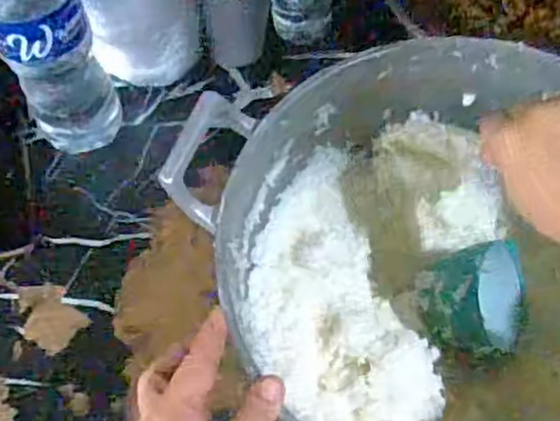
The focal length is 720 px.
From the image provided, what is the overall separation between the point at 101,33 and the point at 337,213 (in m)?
0.250

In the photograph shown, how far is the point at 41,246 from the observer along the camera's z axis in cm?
65.9

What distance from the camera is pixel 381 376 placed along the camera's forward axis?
0.510 m

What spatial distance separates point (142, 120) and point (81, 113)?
0.073 meters

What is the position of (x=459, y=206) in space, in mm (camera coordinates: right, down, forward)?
(155, -3, 620)

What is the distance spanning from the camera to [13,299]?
63.5 cm

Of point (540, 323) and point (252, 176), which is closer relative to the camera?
point (252, 176)

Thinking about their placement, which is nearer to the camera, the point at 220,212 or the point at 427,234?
the point at 220,212

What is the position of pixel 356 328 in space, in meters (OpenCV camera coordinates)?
(0.055, 0.085, 0.517)

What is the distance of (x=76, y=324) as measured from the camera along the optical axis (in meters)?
0.628

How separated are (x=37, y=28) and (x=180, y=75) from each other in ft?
0.603

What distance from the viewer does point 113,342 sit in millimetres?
618

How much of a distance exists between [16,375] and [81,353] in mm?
55

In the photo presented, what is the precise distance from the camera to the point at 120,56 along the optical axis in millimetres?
644

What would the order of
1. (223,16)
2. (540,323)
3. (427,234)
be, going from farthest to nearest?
1. (223,16)
2. (427,234)
3. (540,323)

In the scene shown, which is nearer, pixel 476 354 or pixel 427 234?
pixel 476 354

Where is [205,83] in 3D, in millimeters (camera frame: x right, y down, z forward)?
(-73, -125, 719)

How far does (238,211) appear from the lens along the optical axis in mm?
480

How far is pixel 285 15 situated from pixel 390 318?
1.073 feet

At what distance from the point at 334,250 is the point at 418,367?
4.26 inches

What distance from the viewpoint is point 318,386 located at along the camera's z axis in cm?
51.0

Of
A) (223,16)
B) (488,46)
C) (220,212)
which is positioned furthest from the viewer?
(223,16)

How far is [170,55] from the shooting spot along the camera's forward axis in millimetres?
680
